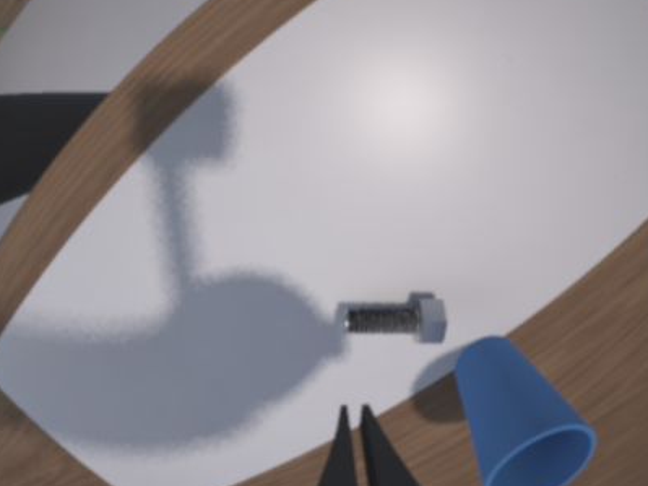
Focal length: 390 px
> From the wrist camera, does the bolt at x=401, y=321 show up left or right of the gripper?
That's right.
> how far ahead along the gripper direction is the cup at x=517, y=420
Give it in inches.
0.7 in in the pointing direction.
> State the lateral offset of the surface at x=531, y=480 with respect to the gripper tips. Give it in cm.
11.4 cm to the right, approximately.
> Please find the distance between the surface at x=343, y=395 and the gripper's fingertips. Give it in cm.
Around 13.2 cm, I'd say.
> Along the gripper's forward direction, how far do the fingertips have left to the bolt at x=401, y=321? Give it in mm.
About 83 mm, forward only.
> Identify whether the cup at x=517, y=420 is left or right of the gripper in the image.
Right!
